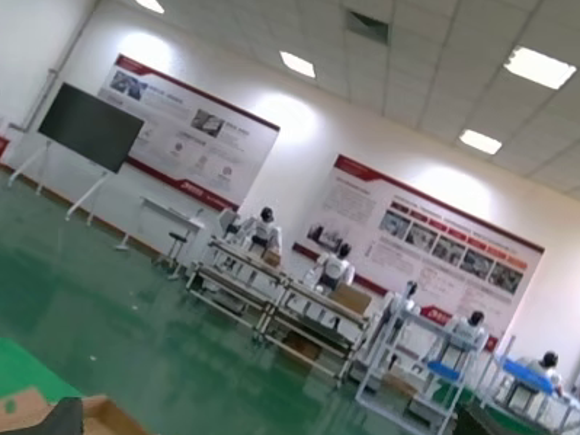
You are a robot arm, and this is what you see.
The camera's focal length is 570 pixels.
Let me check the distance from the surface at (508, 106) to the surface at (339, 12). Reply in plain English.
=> The vector from the surface at (508, 106) to the surface at (339, 12) has a length of 7.1 ft.
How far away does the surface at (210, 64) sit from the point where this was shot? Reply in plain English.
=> From where the picture was taken, the surface at (210, 64) is about 28.9 ft away.
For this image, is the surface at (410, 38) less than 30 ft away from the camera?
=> Yes
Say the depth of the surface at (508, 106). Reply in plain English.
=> The scene depth at the surface at (508, 106) is 21.2 ft.
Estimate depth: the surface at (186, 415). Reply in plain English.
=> Along the camera's viewing axis, the surface at (186, 415) is 11.8 ft out.
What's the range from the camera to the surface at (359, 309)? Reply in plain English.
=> The camera is separated from the surface at (359, 309) by 22.5 ft.
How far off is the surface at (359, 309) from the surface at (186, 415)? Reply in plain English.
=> Straight-line distance, the surface at (186, 415) to the surface at (359, 309): 11.7 ft.
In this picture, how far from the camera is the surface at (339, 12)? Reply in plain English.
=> The surface at (339, 12) is at a depth of 20.0 ft.
